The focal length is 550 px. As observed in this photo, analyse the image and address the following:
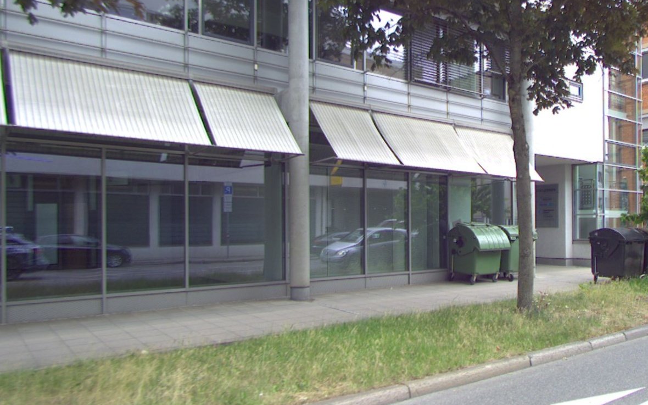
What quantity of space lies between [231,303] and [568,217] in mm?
13378

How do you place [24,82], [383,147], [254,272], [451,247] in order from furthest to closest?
[451,247] → [254,272] → [383,147] → [24,82]

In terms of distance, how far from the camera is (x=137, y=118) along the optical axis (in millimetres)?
9020

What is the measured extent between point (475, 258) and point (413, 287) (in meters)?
1.96

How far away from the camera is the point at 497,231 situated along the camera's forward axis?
1352 centimetres

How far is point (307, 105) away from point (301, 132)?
0.55 meters

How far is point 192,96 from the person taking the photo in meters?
10.5

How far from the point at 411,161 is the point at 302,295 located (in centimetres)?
356

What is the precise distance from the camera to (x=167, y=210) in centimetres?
1780

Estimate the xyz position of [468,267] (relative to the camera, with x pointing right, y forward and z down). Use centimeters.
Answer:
(365, 1335, 158)

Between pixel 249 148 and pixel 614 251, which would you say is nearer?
pixel 249 148

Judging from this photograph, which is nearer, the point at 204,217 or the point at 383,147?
the point at 383,147

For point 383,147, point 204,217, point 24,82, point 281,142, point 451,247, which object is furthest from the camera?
point 204,217

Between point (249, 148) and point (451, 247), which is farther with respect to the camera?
point (451, 247)

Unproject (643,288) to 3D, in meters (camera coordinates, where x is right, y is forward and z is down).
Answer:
(7.04, 11.19, 1.83)

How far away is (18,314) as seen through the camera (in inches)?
354

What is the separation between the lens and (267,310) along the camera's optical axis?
31.7 ft

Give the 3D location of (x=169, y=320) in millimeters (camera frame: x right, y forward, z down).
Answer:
(-2384, 8893, 1781)

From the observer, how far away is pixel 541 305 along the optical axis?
8201mm

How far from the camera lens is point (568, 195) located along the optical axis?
18673 mm

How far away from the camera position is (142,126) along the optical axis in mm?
8920

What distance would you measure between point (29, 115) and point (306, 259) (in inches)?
200

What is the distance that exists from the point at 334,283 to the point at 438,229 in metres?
3.73
